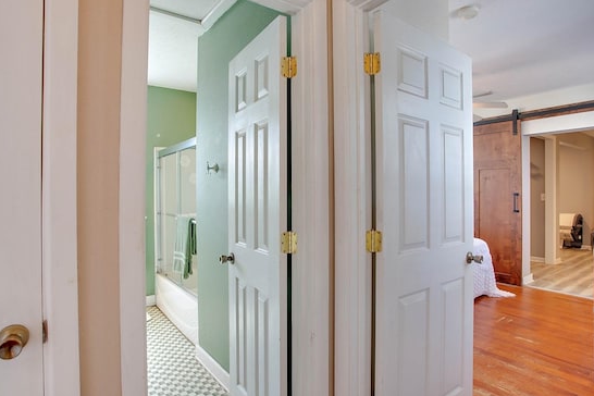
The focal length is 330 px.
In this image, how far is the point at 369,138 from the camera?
1369 mm

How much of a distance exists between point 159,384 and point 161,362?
30 centimetres

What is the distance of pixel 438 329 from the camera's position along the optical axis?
163cm

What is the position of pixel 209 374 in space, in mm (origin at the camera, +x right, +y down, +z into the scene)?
(-621, 1246, 2325)

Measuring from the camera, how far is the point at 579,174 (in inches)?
285

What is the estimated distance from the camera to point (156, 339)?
113 inches

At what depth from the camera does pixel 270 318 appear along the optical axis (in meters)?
1.45

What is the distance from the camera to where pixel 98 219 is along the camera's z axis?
0.86 m

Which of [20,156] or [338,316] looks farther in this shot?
[338,316]

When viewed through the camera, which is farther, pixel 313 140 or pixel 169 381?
pixel 169 381

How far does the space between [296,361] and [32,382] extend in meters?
0.91

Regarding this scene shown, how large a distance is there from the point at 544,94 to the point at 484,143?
90cm

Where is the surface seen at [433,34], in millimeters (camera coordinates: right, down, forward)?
(752, -907, 1875)

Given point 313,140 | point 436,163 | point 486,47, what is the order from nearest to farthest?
point 313,140, point 436,163, point 486,47

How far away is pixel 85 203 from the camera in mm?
843

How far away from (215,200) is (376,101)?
4.36ft

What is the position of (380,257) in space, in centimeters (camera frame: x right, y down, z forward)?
(33, 24, 136)

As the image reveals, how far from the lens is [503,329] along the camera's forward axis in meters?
3.18

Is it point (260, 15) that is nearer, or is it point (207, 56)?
point (260, 15)

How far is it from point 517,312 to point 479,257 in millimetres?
2447

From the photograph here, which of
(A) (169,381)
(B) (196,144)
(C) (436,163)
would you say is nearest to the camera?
(C) (436,163)

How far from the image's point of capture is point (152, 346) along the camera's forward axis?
8.93ft

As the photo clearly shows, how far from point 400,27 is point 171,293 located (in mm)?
3099
